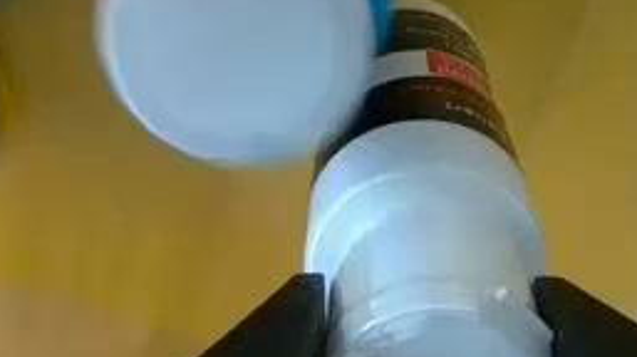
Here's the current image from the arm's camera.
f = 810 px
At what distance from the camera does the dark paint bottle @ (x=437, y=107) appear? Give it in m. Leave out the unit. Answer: 0.124
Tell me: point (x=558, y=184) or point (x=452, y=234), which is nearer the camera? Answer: point (x=452, y=234)
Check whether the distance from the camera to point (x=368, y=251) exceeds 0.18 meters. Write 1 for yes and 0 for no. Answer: 0
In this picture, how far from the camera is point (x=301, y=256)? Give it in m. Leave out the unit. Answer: 0.209
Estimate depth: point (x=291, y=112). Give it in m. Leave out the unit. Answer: 0.082
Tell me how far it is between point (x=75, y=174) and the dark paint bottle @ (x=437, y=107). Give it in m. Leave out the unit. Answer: 0.111
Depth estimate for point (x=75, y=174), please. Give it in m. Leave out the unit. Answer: 0.201
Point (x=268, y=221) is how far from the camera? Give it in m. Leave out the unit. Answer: 0.205
